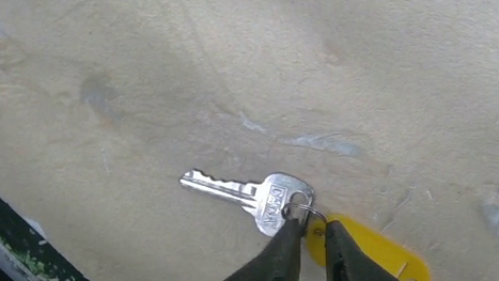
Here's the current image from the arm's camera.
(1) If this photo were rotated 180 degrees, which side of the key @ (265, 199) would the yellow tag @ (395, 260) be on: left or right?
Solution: Left
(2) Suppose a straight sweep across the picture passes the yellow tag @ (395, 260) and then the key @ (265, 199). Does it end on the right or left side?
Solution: Left
